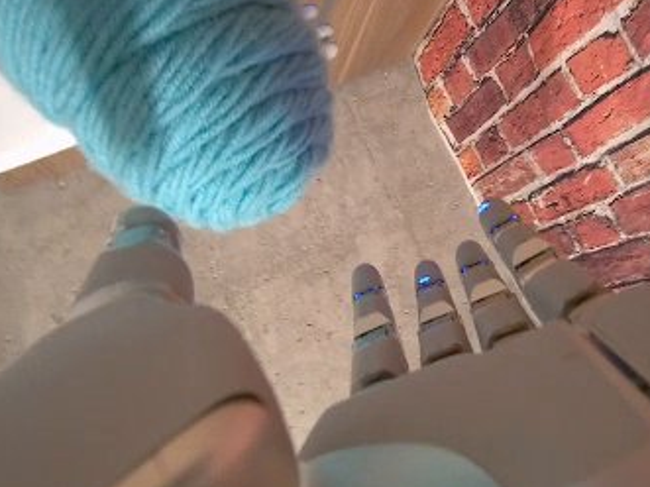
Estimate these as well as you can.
Is pixel [334, 271] set back farther from the camera than pixel [637, 154]? (Y/N) Y
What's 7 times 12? 7 times 12 is 84.
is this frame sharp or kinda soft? A bit soft and grainy.
At what distance from the camera does pixel [105, 205] appear in metres? 0.805 meters
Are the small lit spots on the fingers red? No, they're blue.
From the camera's point of view, is pixel [564, 59] or pixel [226, 236] farther away? Pixel [226, 236]
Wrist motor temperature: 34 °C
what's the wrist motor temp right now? 34 °C
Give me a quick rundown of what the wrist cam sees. A robotic hand with grey segmented fingers reaches in from the bottom of the frame over a grey, concrete-look surface. A ball of light blue yarn is at the upper left, near the thumb. A red brick-pattern surface is on the right, with some wood-look material at the top.
Camera distance of the yarn seen at [156, 22] in metres? 0.150 meters
